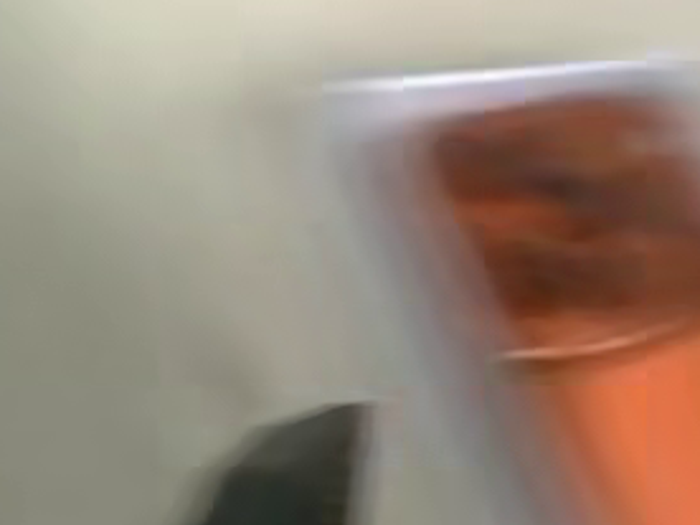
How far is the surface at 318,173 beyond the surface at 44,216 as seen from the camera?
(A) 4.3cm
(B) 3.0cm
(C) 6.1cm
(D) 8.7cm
(B)
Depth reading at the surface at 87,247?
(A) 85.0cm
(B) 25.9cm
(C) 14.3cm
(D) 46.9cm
(C)
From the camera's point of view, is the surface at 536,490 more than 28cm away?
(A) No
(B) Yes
(A)
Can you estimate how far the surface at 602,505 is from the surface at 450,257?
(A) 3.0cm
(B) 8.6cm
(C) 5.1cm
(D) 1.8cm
(C)
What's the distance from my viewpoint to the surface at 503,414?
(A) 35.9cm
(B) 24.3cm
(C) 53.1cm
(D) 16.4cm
(D)
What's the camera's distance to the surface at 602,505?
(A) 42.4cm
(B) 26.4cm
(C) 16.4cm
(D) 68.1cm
(C)
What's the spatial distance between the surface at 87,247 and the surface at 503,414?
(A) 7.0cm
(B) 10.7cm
(A)
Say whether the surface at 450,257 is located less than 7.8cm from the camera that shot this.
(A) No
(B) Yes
(A)
